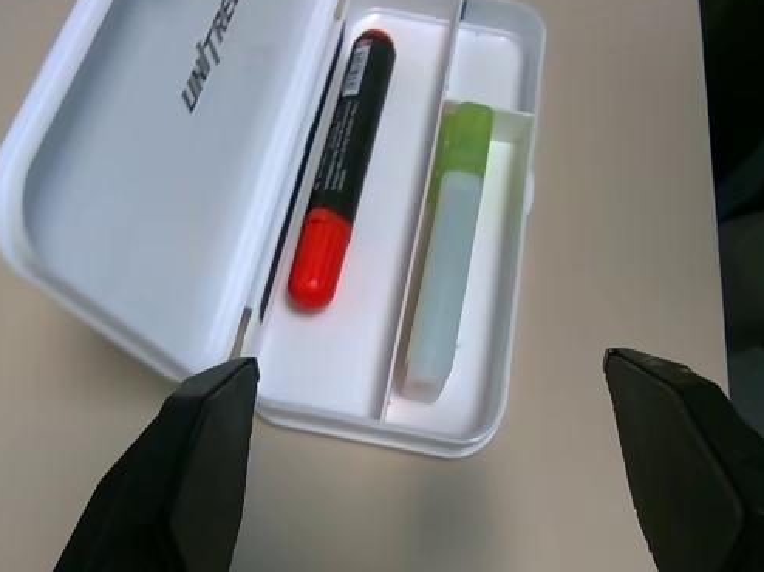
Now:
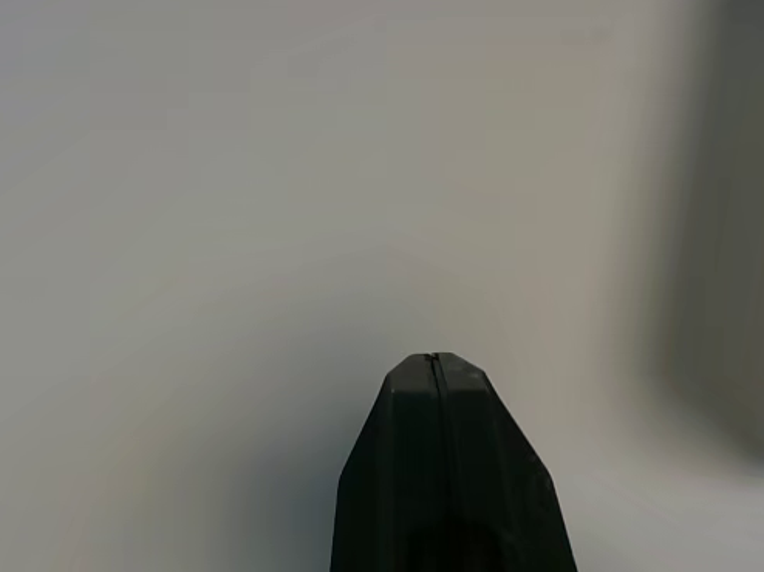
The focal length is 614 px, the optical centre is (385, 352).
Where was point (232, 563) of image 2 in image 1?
out of view
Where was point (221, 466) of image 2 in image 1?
out of view
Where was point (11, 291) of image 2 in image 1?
out of view
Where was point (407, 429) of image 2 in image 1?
on the gripper
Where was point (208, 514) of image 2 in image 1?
out of view
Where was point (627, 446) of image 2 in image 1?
[137, 410]
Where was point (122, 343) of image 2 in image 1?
out of view
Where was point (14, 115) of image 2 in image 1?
out of view
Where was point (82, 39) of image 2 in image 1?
out of view
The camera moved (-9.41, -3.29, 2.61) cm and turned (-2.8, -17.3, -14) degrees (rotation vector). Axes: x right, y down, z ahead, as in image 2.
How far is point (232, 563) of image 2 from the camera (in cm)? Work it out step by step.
In image 1: out of view, so can't triangulate
Estimated depth ≈ 18.7 cm
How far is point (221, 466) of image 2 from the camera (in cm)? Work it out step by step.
In image 1: out of view, so can't triangulate
Estimated depth ≈ 19.8 cm
